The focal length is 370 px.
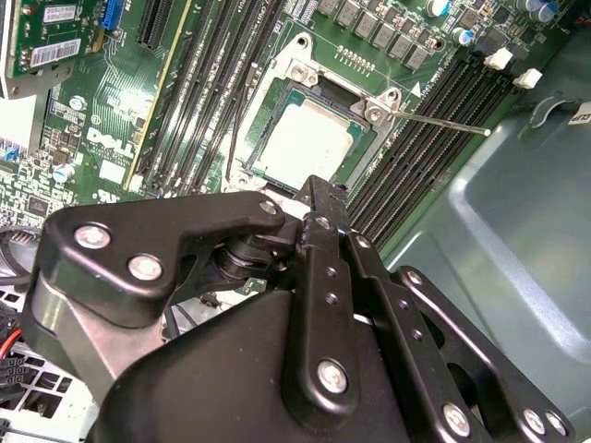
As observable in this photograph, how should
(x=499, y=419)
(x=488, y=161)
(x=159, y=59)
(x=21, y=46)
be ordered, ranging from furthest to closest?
(x=488, y=161)
(x=159, y=59)
(x=21, y=46)
(x=499, y=419)

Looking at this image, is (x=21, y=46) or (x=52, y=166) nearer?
(x=21, y=46)

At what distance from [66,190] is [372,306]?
0.684ft

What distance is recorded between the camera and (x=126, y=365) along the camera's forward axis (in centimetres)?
6.1

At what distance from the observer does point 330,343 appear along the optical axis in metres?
0.070

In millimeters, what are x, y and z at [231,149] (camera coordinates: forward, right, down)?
(209, -36, -40)

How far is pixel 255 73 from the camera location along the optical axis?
0.619 feet

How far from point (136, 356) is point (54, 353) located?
24 millimetres

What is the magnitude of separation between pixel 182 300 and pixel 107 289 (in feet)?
0.121

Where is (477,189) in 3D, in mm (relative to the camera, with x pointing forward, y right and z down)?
(210, 106, -17)

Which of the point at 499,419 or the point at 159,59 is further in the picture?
the point at 159,59

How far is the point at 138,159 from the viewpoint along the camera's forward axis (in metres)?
0.181

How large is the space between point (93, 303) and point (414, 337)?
6.8 cm

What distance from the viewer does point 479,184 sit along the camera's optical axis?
210 millimetres

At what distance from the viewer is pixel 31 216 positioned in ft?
0.762

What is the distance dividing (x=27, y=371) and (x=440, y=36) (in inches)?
12.63

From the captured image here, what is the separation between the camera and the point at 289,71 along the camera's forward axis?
0.609 feet

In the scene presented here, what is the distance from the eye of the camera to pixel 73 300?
67mm

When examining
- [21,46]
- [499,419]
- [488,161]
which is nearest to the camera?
[499,419]

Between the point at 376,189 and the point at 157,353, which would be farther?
the point at 376,189

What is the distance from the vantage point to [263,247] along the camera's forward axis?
0.361ft

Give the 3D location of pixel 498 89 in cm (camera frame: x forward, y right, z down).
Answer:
(19.3, 10.9, -6.9)

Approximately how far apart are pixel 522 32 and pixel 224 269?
0.621 ft
